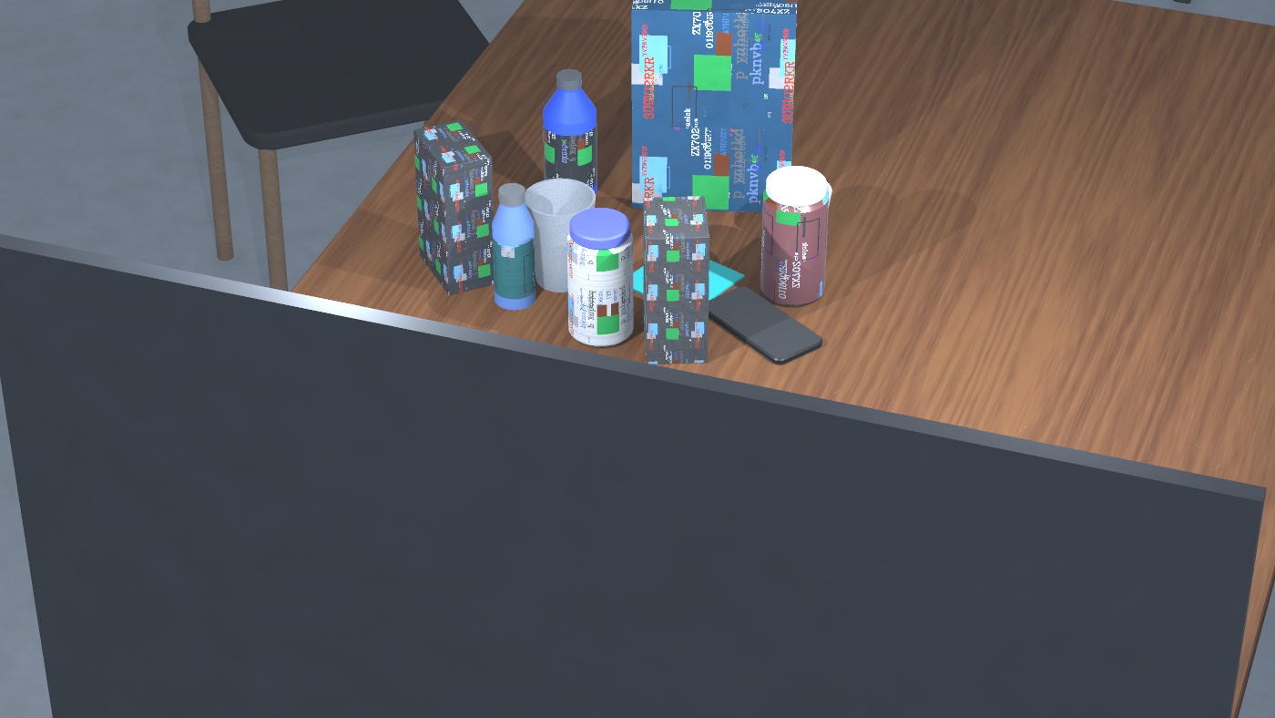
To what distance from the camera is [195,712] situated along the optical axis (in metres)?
2.977

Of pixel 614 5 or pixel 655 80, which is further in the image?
pixel 614 5

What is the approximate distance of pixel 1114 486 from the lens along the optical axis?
7.999ft

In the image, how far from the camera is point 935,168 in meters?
3.642

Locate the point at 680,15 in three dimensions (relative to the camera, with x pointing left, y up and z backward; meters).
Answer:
(-0.050, 0.399, -3.409)

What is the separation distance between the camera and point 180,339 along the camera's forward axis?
8.860ft

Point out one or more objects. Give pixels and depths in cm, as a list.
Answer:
- jar (600,277): 326.2 cm

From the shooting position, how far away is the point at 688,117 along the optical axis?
3487mm

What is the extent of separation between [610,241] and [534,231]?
160mm

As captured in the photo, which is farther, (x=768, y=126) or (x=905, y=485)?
(x=768, y=126)

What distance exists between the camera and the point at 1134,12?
3974mm

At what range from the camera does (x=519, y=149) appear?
12.070ft

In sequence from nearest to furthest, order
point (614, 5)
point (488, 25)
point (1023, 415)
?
point (1023, 415) → point (614, 5) → point (488, 25)

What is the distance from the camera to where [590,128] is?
3.527 metres

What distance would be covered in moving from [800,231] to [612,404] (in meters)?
0.805

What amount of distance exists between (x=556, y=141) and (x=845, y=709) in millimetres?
1070

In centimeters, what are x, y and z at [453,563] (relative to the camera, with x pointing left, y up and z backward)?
(17.3, -19.2, -274.1)

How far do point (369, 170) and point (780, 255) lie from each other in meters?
2.018
